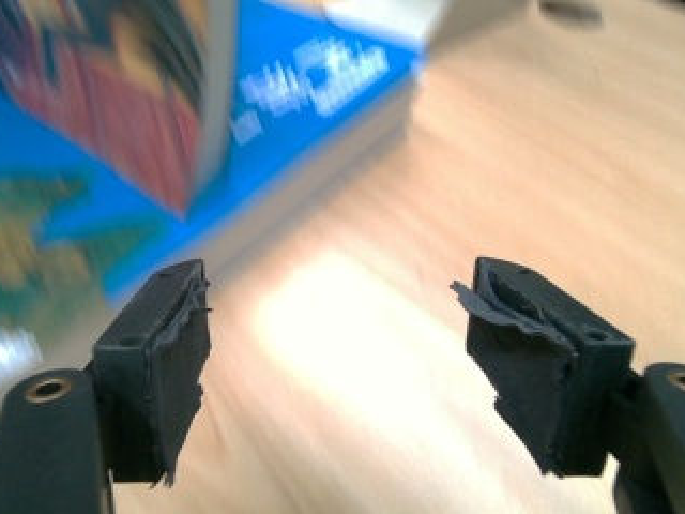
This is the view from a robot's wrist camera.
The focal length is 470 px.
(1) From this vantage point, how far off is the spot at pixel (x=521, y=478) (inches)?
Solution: 5.9 in from the camera.
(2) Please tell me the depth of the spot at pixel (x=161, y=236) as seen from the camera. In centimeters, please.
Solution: Around 14.0 cm.
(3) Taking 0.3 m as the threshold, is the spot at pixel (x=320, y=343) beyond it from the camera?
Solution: No
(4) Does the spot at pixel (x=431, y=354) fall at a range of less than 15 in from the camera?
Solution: Yes
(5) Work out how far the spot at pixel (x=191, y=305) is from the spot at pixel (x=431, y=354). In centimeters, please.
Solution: Straight line: 10.7 cm.
